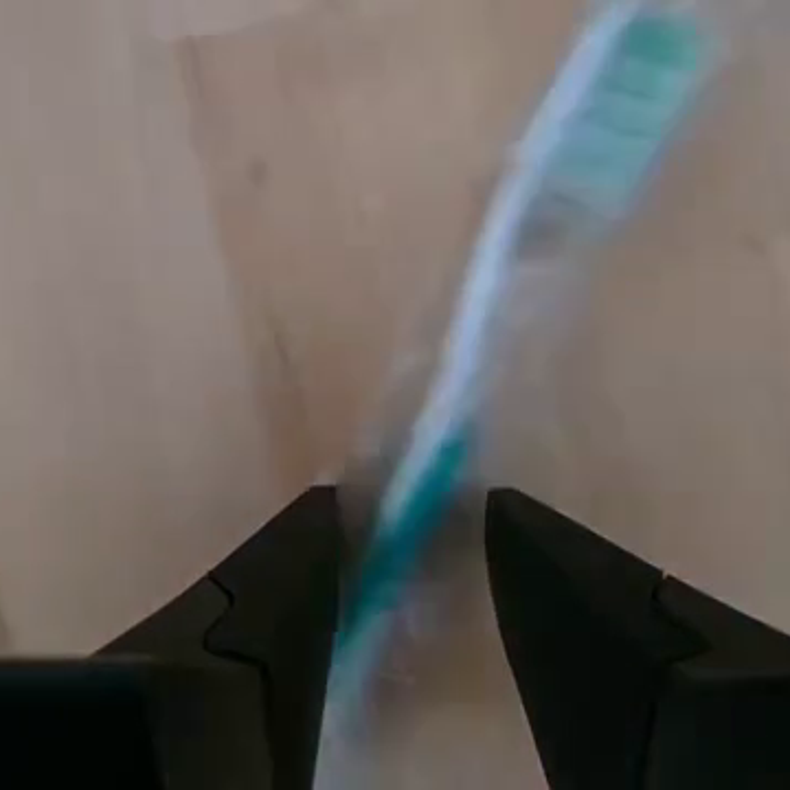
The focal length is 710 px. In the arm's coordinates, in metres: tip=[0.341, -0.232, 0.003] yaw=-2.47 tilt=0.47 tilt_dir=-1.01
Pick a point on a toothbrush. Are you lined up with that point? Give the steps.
Toothbrush: at (639, 64)
Spot straight below the gripper: (413, 524)
Offset right in the image ~ 0.035 m
Offset up in the image ~ 0.072 m
Image right, in the arm's axes = (cos(yaw), sin(yaw)) = (cos(-2.47), sin(-2.47)) = (-0.783, -0.622)
Image up, in the arm's axes = (-sin(yaw), cos(yaw)) = (0.622, -0.783)
Move = offset right * image right + offset up * image up = 0.035 * (-0.783, -0.622) + 0.072 * (0.622, -0.783) = (0.017, -0.078) m
Target = tip + move = (0.341, -0.232) + (0.017, -0.078) = (0.358, -0.310) m
Distance to move = sqrt(0.017**2 + (-0.078)**2) = 0.080 m
Lined up (within 0.02 m)? 0.080 >= 0.02, so no
